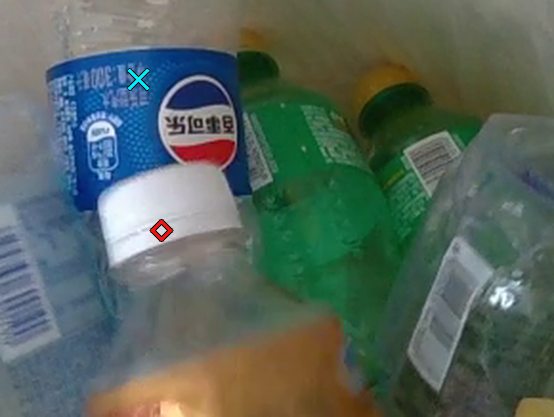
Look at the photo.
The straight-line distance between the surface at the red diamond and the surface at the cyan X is 1.8 inches.
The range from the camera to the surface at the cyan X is 7.7 inches.
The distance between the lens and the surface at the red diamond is 6.9 inches.
